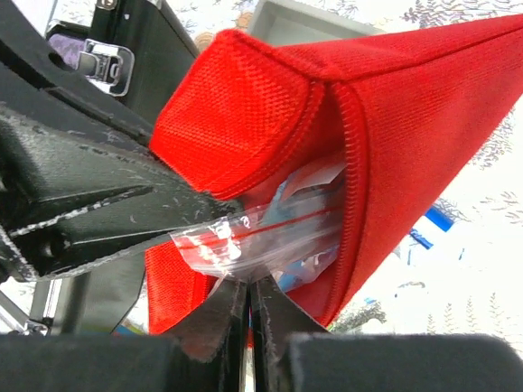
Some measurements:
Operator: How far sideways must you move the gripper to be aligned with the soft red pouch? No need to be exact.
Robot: right: 40 mm
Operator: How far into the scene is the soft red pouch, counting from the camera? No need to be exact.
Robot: about 101 mm
